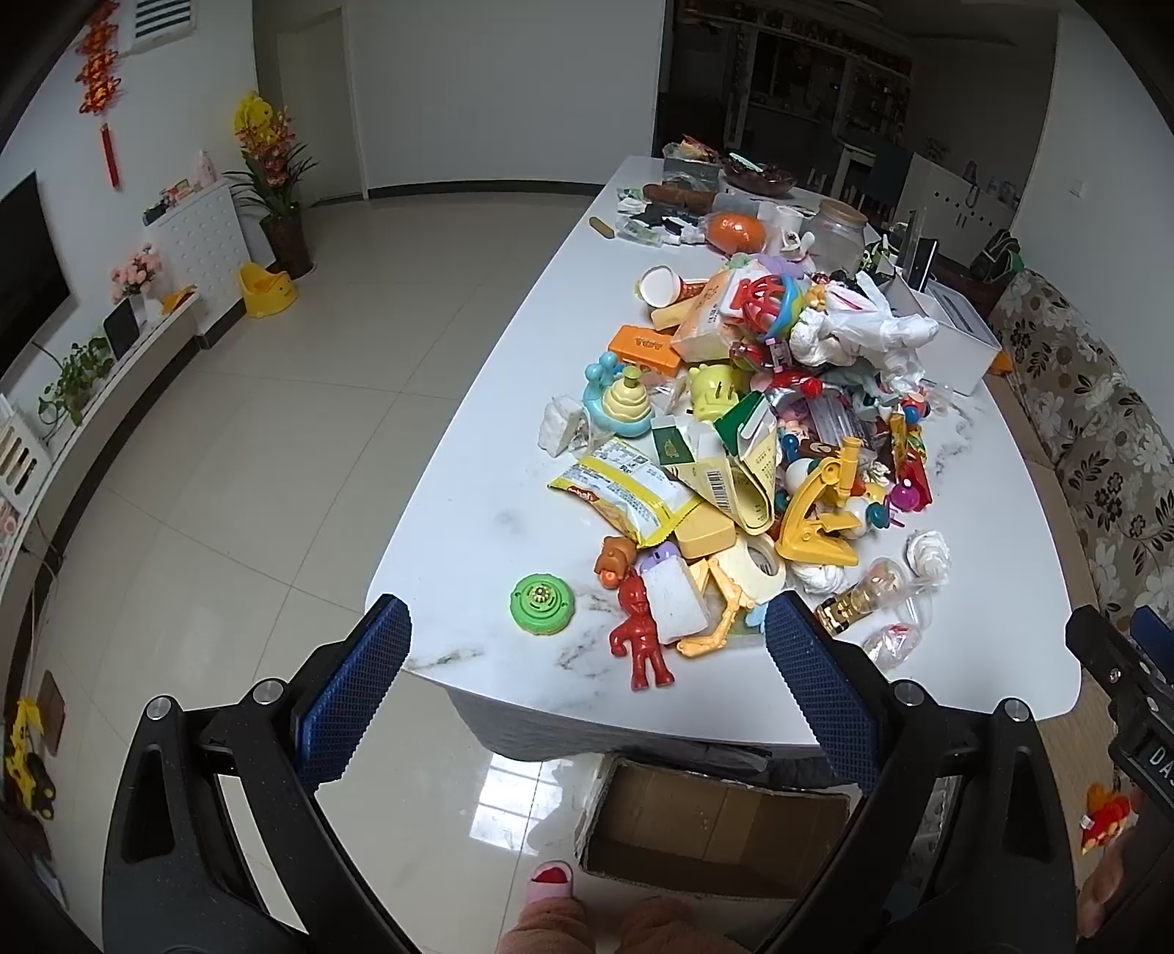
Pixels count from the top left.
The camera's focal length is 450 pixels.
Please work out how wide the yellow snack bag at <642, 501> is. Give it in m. 0.062 m.
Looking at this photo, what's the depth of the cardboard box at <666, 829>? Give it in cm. 73.5 cm.
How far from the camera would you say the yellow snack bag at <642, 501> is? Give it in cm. 34.6 cm.
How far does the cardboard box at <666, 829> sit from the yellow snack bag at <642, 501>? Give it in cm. 83.9 cm.
